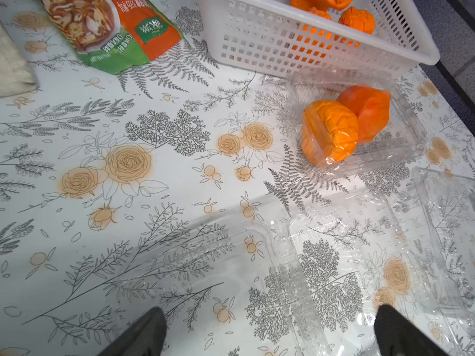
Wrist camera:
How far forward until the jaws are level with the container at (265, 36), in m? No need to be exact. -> 0.25 m.
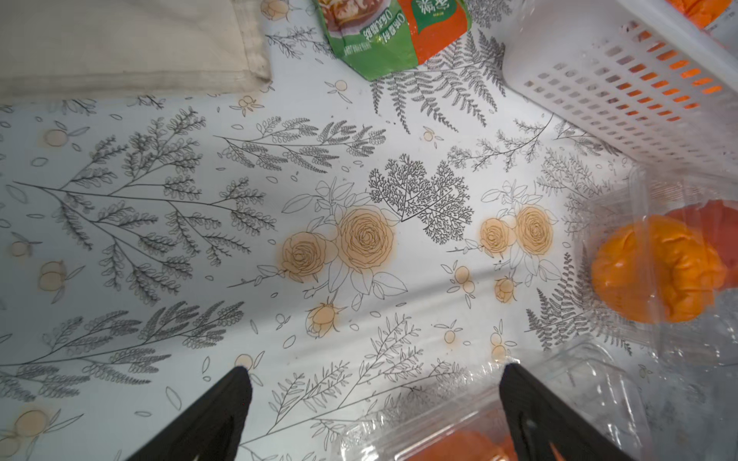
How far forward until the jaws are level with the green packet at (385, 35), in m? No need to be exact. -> 0.17 m.
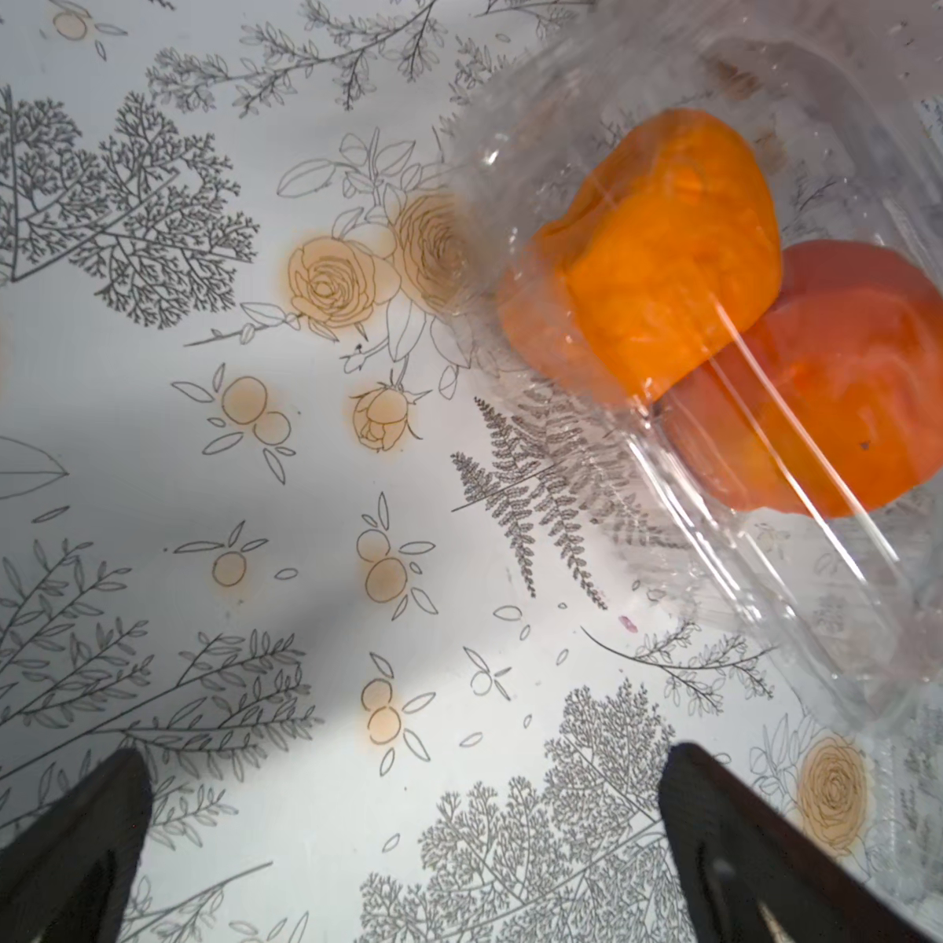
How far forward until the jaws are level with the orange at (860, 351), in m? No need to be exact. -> 0.07 m.
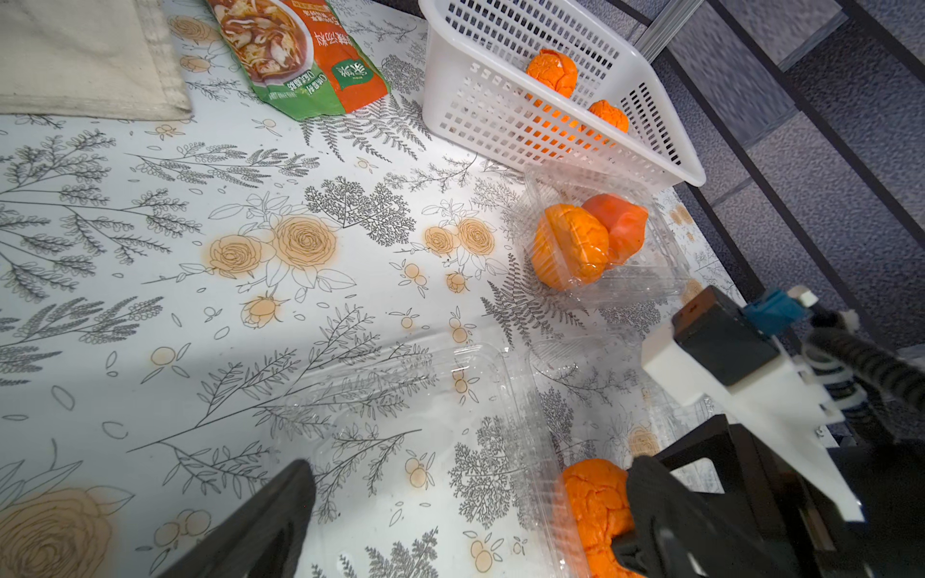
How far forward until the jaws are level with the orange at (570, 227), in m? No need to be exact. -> 0.22 m.
